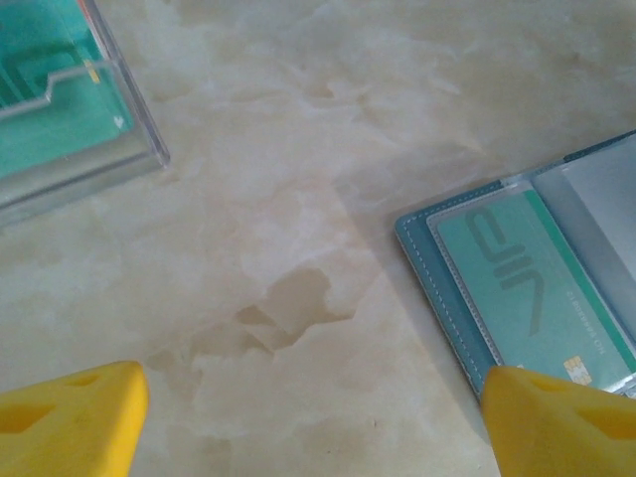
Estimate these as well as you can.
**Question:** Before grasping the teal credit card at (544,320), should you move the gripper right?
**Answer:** Yes

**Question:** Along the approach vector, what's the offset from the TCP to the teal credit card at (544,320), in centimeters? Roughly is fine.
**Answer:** 6 centimeters

